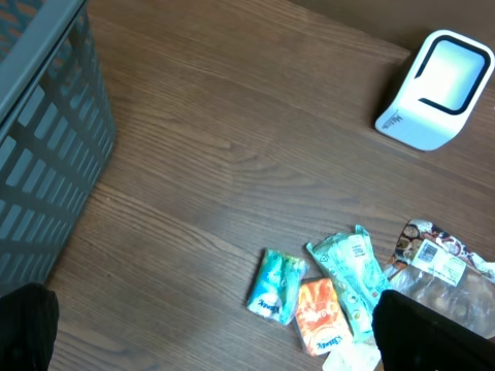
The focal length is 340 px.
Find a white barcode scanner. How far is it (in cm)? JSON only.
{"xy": [423, 119], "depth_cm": 41.1}
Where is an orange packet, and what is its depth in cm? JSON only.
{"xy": [322, 324], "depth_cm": 37.6}
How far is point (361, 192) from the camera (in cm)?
44.7
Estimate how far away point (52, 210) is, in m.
0.303
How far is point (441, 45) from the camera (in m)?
0.407
